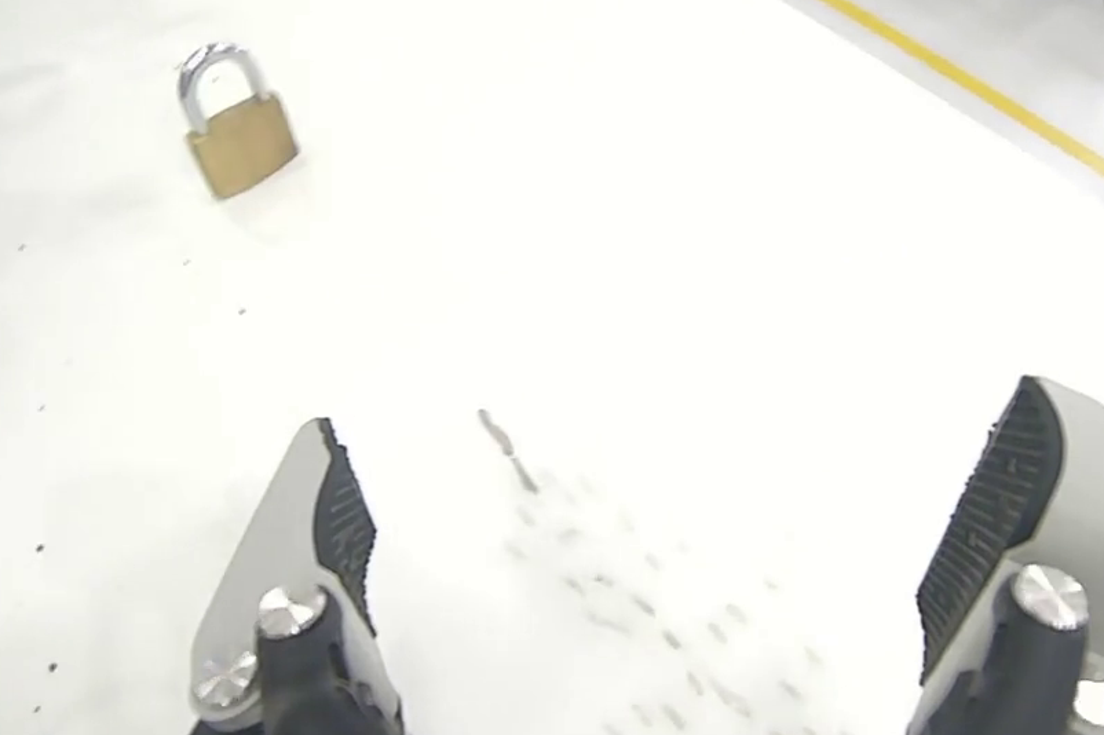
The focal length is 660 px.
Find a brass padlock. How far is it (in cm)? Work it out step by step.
Position in the image: (241, 143)
Opposite edges: (187, 137), (273, 94)
Apparent size = √((273 - 187)² + (137 - 94)²) = 96 px
Actual size ≈ 4.1 cm
Distance from the camera = focal length × actual size / apparent size = 660 × 4.1 / 96 = 28.2 cm
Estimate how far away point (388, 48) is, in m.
0.37
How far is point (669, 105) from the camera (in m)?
0.37
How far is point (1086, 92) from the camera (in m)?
1.98
